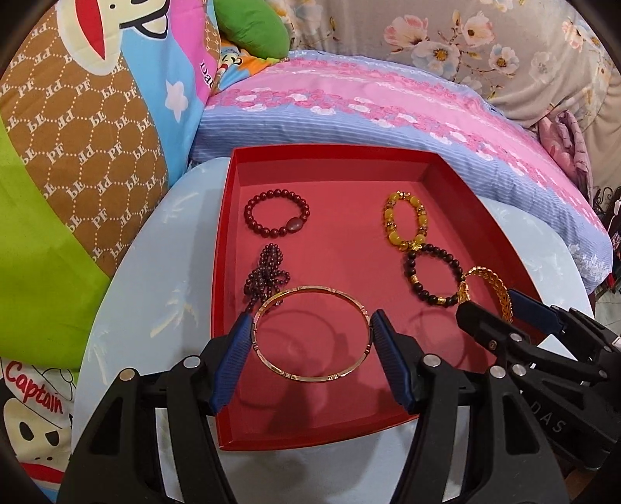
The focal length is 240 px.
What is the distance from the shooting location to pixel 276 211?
0.750 feet

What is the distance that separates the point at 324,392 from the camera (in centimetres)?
13.4

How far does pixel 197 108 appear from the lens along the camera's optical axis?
28.3 cm

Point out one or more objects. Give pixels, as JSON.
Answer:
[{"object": "thin gold bangle", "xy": [294, 378]}, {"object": "red tray", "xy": [229, 248]}, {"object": "tangled dark bead strand", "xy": [268, 273]}, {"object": "red bead bracelet", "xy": [276, 212]}, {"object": "dark bead bracelet", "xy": [433, 273]}, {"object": "yellow bead bracelet", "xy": [406, 221]}]

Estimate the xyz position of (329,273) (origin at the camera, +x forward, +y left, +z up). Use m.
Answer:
(0.191, -0.015, -0.018)

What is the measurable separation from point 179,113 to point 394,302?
327mm

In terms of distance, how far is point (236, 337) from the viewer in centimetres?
9.1

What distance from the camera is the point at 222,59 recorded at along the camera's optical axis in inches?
15.59

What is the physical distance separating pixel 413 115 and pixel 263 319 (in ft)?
1.418

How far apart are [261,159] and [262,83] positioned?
1.040 ft

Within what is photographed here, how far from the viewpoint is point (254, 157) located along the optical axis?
0.735ft

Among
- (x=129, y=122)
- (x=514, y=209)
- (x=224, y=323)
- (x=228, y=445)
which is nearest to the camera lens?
(x=228, y=445)

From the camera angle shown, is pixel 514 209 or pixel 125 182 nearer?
pixel 125 182

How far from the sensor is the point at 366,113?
1.090 feet

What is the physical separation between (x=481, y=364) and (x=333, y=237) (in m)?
0.175

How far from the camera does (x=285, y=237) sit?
21.0cm

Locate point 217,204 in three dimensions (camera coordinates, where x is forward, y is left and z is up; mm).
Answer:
(231, 96, 49)

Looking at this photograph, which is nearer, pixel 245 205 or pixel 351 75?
pixel 245 205
